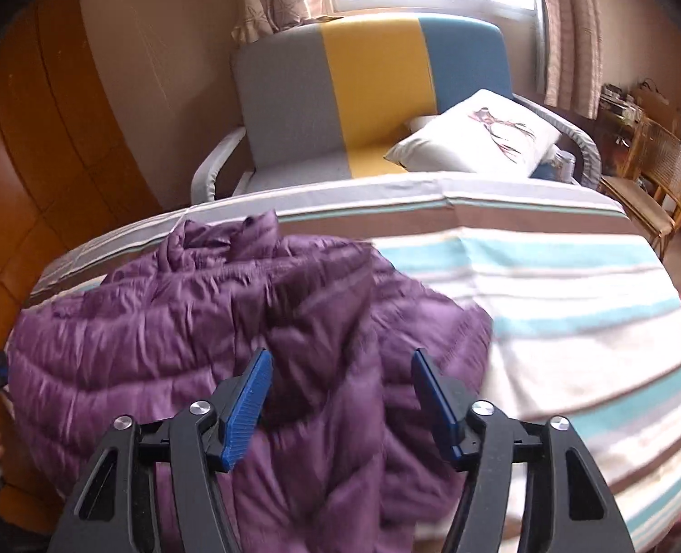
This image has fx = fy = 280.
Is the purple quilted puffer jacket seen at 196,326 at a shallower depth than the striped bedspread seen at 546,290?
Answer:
Yes.
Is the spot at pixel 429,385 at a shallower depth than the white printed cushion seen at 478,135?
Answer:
Yes.
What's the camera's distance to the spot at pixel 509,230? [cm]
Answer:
29.2 cm.
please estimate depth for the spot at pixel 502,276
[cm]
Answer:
25.1 cm.
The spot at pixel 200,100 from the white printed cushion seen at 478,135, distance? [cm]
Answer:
125.9 cm.
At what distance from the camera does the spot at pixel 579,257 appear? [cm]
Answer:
24.7 cm.
